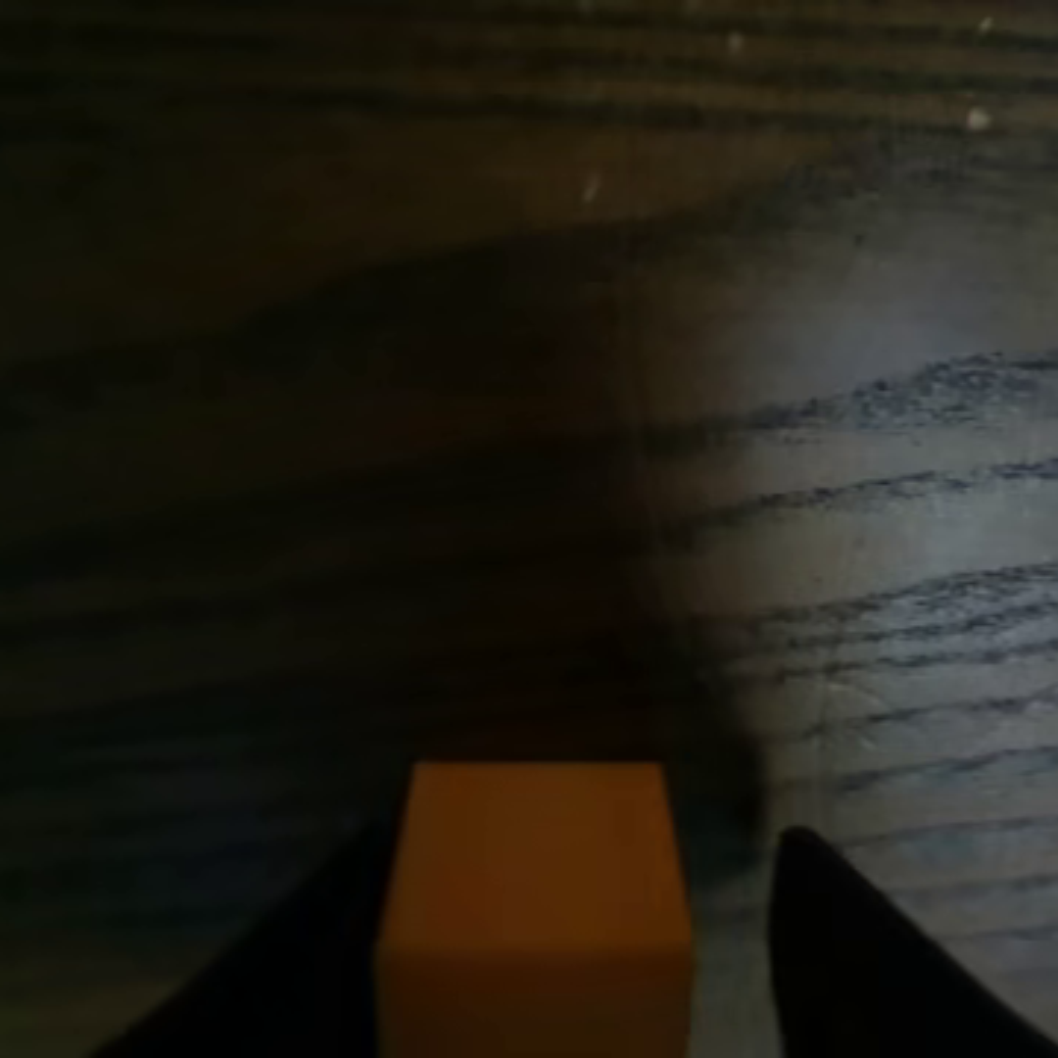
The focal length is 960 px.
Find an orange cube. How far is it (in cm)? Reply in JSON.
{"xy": [533, 953], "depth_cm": 7.7}
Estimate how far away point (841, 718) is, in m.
0.098
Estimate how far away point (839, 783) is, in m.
0.101
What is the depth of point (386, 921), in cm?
7.9
